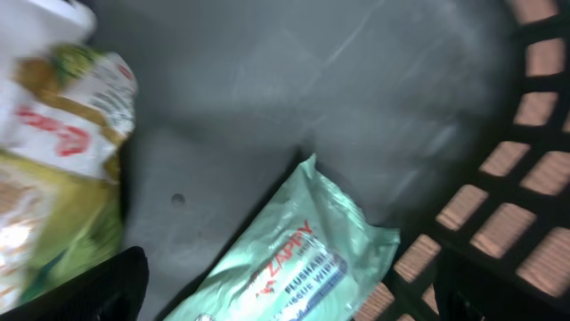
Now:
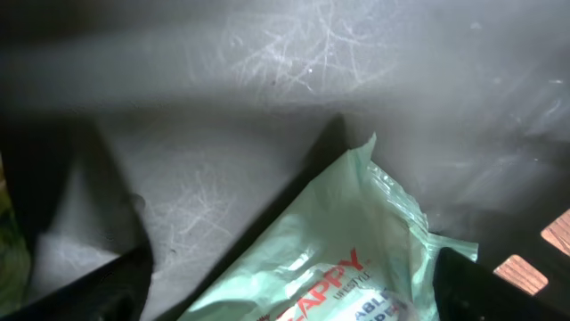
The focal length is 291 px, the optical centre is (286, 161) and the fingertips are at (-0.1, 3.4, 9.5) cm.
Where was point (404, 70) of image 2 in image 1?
[334, 119]
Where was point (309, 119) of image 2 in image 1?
[280, 149]
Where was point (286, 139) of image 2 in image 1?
[267, 162]
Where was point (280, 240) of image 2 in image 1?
[264, 220]
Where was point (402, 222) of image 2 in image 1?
[340, 209]
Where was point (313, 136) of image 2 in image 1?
[284, 161]
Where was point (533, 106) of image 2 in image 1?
[423, 138]
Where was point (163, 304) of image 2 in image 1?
[192, 274]
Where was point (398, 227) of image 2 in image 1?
[337, 211]
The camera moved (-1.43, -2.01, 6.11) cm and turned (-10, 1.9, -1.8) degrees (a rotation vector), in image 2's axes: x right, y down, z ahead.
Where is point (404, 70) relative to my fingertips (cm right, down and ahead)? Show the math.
Match in image 1: (334, 119)
Lens distortion: small
Corrected for the turn = (334, 119) rotated by (10, -1.9, 1.8) degrees = (328, 67)
Shift in x = 328 - 404 = -76 px
Pixels from centre = 328 - 286 = 42 px
Depth = (focal length * move right - pixels from centre * move ahead) / shift = (291 * (-1.43) - 42 * 6.11) / (-76) = (-416.13 - 256.62) / (-76) = -672.75 / (-76) = 8.9 cm
Right of the camera = (x - centre x) * depth / focal length = (404 - 286) * 8.9 / 291 = 3.6 cm
Down from the camera = (y - centre y) * depth / focal length = (70 - 161) * 8.9 / 291 = -2.8 cm
From the fingertips = (right, down, depth) - fingertips = (3.6, -2.8, 8.9) - (-0.1, 3.4, 9.5) = (3.7, -6.2, -0.6) cm
Between the fingers? no
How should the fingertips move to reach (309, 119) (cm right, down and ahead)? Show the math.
Match in image 1: (280, 149)
Lens distortion: small
Corrected for the turn = (280, 149) rotated by (10, -1.9, 1.8) degrees = (271, 97)
Shift in x = 271 - 309 = -38 px
Pixels from centre = 271 - 286 = -15 px
Depth = (focal length * move right - pixels from centre * move ahead) / shift = (291 * (-1.43) - (-15) * 6.11) / (-38) = (-416.13 - (-91.65)) / (-38) = -324.48 / (-38) = 8.5 cm
Right of the camera = (x - centre x) * depth / focal length = (309 - 286) * 8.5 / 291 = 0.7 cm
Down from the camera = (y - centre y) * depth / focal length = (119 - 161) * 8.5 / 291 = -1.2 cm
From the fingertips = (right, down, depth) - fingertips = (0.7, -1.2, 8.5) - (-0.1, 3.4, 9.5) = (0.8, -4.6, -1.0) cm
Between the fingers? no
